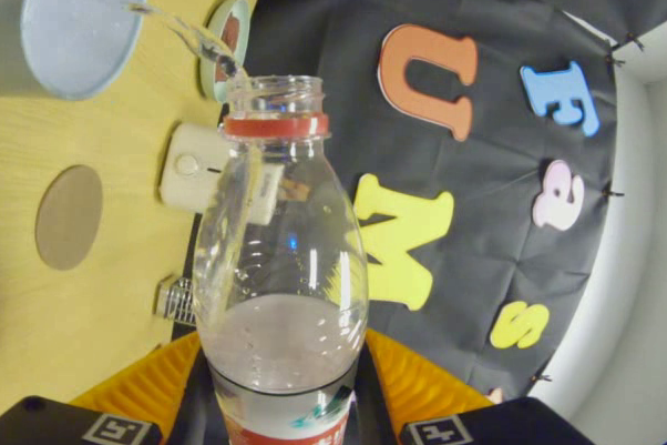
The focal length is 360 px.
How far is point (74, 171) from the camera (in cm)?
28.4
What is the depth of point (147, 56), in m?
0.36
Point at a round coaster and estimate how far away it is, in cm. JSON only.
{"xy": [71, 206], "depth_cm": 29.0}
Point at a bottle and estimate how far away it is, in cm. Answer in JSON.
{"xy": [277, 262], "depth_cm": 9.5}
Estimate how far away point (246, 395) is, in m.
0.10
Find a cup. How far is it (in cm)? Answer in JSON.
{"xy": [11, 23], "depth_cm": 8.5}
